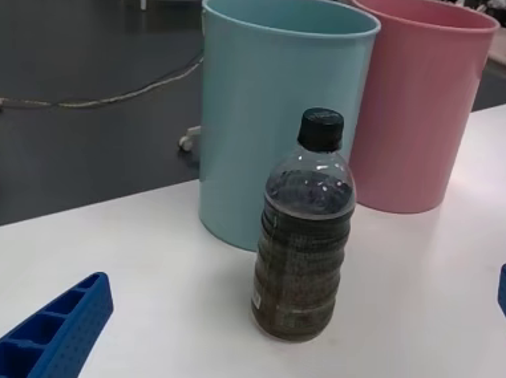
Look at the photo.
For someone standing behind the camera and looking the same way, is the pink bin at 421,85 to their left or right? right
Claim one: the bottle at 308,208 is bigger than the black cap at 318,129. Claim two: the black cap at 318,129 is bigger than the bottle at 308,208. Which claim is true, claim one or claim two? claim one
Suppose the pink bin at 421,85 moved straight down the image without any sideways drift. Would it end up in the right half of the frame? yes
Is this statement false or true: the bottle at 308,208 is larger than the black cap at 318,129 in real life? true
